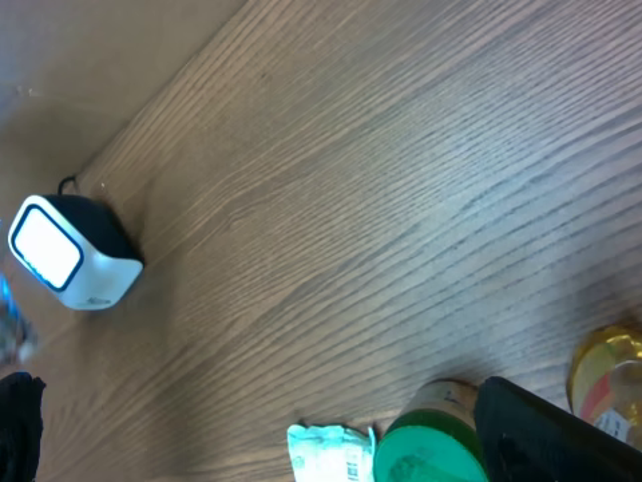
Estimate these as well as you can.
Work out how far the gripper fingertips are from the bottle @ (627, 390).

That's about 20.4 centimetres.

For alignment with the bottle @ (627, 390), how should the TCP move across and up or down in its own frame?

Move the gripper 16.9 centimetres to the right and 7.8 centimetres down.

